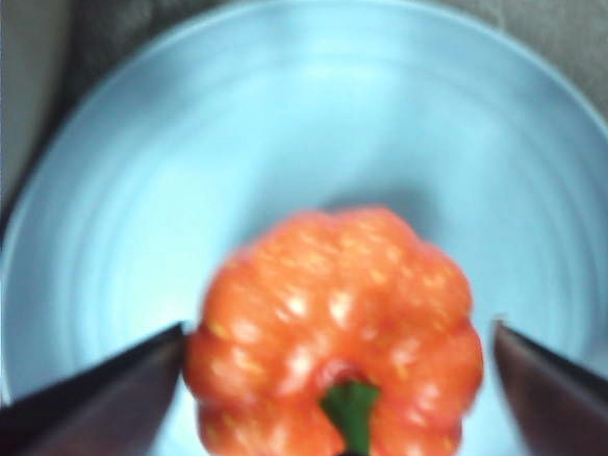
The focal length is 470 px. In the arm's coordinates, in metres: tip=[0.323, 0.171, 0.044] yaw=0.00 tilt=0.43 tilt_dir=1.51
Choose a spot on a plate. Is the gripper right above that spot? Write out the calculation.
Plate: pixel (276, 107)
Spot straight below the gripper: (341, 332)
Gap right in the image ≈ -0.023 m
Gap up in the image ≈ 0.074 m
Image right, in the arm's axes = (cos(yaw), sin(yaw)) = (cos(0.00), sin(0.00)) = (1.000, 0.000)
Image up, in the arm's axes = (-sin(yaw), cos(yaw)) = (0.000, 1.000)
Move = gap right · image right + gap up · image up = -0.023 · (1.000, 0.000) + 0.074 · (0.000, 1.000) = (-0.023, 0.074) m
Target = tip + move = (0.323, 0.171) + (-0.023, 0.074) = (0.300, 0.245) m
Length of the move = √((-0.023)² + 0.074²) = 0.077 m
Lined up (within 0.02 m)? 0.077 ≥ 0.02, so no
